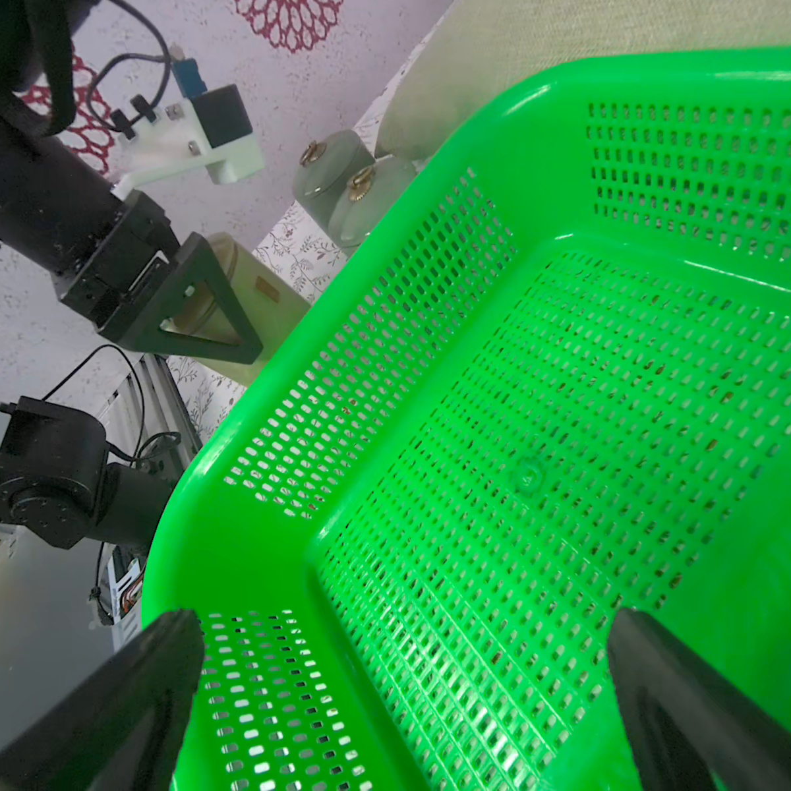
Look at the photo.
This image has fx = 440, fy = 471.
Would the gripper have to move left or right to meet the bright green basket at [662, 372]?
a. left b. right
b
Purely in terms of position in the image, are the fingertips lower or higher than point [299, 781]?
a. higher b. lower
a
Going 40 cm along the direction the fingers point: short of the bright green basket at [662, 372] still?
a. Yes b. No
b
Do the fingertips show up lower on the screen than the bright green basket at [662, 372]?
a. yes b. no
a
